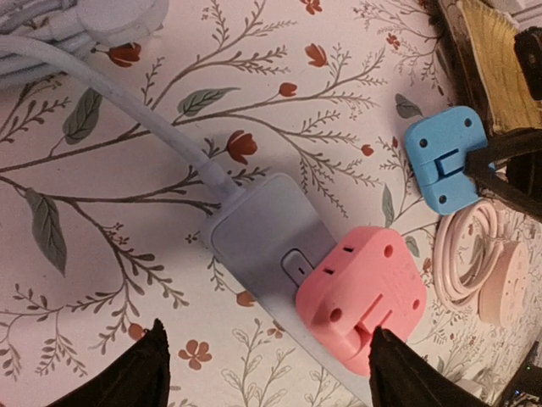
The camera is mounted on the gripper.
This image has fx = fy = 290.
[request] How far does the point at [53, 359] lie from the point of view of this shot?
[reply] 9.7cm
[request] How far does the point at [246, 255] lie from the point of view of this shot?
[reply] 10.8cm
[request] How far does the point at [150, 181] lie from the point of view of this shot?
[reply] 11.9cm
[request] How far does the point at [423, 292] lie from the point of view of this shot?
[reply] 12.8cm
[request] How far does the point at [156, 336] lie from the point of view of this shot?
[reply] 8.4cm
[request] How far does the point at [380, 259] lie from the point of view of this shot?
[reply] 11.4cm
